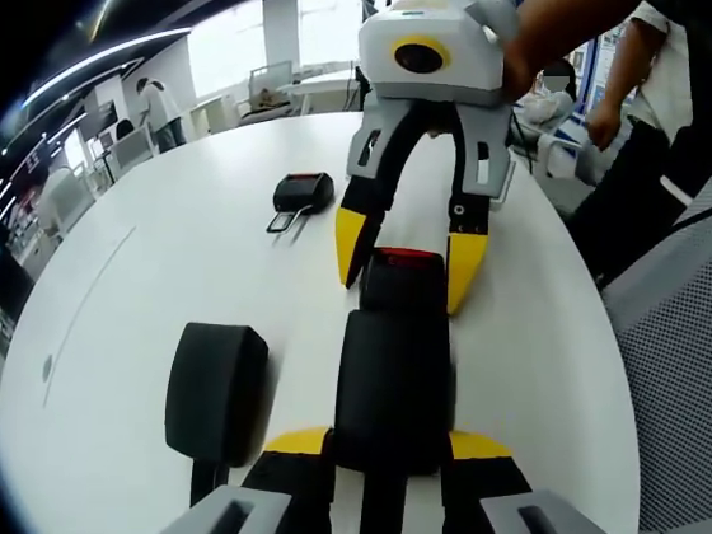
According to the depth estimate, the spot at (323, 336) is sixteen centimetres from the camera.
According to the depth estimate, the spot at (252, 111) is two hundred nineteen centimetres from the camera.
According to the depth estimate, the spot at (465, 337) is fifteen centimetres from the camera.
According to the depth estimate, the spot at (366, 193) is sixteen centimetres from the camera.
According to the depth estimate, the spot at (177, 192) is thirty-seven centimetres from the camera.
